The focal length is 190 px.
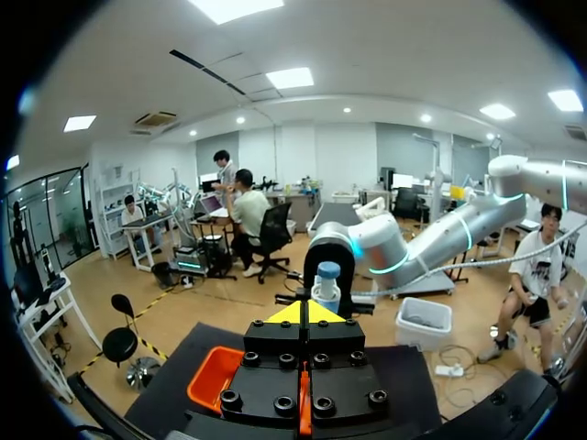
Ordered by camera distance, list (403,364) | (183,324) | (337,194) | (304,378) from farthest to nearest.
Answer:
(337,194), (183,324), (403,364), (304,378)

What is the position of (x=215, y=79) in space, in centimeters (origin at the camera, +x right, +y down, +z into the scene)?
(-118.0, -202.0, 184.5)

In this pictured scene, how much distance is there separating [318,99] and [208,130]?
3.033 metres

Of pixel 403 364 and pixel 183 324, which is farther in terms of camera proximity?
pixel 183 324

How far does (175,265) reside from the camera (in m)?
2.261

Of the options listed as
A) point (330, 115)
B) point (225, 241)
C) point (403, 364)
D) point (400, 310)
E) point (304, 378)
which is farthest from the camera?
point (330, 115)

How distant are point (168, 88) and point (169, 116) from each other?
125.2 centimetres

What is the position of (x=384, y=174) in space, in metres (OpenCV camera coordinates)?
(2.084, -1.382, 4.513)

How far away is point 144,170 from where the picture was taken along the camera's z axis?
3435mm

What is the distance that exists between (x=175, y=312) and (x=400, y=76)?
400.3cm

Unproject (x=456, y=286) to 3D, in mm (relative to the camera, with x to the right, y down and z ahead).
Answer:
(1839, 689, 1724)

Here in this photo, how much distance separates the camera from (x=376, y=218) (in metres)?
0.395

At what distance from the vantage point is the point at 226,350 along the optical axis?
1.138ft

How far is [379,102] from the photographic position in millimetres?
2827

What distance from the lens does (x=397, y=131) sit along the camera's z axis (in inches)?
166.13

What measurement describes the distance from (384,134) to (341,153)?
1299 mm

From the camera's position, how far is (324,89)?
2641 mm

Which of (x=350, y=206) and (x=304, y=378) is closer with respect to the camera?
(x=304, y=378)

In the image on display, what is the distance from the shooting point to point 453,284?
5.255 ft

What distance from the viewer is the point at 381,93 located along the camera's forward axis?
2.600 meters

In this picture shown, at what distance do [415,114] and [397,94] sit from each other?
95.5 cm

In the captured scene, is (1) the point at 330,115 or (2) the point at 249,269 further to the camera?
(1) the point at 330,115

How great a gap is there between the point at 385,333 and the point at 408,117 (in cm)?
441.9
